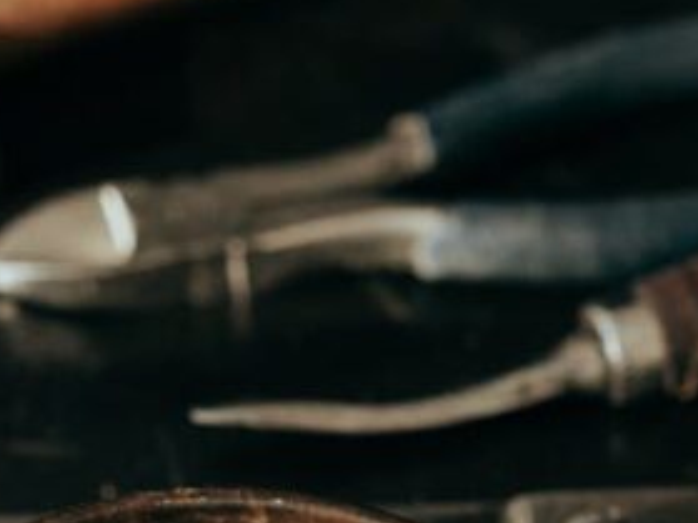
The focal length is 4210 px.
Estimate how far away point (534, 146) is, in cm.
73.3
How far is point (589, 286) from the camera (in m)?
0.711
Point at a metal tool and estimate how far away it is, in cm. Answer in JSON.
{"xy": [479, 128], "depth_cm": 71.8}
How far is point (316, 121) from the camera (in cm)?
74.4
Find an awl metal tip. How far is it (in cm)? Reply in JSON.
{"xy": [426, 411], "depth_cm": 68.6}
